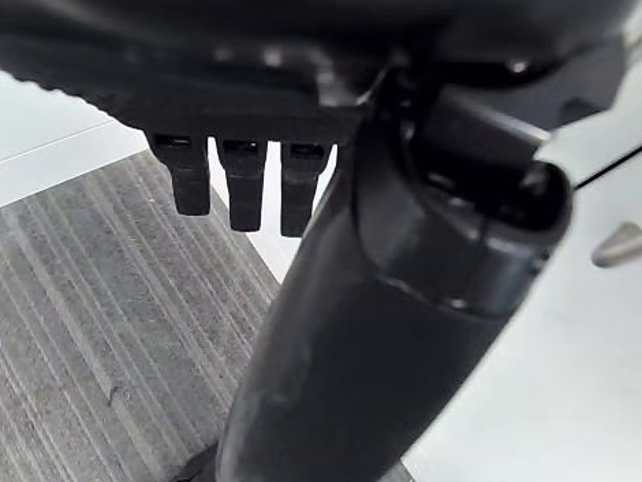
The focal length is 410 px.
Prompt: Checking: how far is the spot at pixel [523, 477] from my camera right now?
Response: around 38.1 centimetres

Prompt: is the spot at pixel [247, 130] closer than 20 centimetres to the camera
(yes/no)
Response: yes

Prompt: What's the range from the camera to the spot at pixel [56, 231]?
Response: around 60.6 centimetres

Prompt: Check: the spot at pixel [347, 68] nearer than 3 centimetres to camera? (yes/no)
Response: no

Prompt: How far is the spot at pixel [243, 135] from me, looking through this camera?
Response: around 9.1 centimetres

